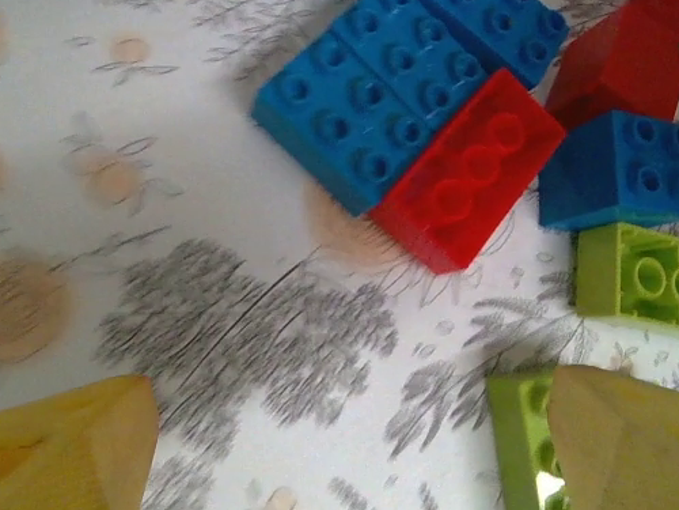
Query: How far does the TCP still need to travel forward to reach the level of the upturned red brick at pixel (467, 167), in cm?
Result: Estimated 8 centimeters.
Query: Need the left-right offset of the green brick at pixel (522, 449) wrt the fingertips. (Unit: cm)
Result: Should be 5 centimeters right.
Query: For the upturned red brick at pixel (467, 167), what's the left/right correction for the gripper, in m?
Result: Close to 0.04 meters right.
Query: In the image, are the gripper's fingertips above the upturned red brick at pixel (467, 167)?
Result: No.
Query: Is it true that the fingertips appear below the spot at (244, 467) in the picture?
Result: No.
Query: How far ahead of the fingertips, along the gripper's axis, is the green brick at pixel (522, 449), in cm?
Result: Something like 4 centimeters.
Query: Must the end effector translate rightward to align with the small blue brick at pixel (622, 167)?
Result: yes
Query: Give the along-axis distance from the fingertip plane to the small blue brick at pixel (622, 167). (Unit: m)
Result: 0.08 meters forward.
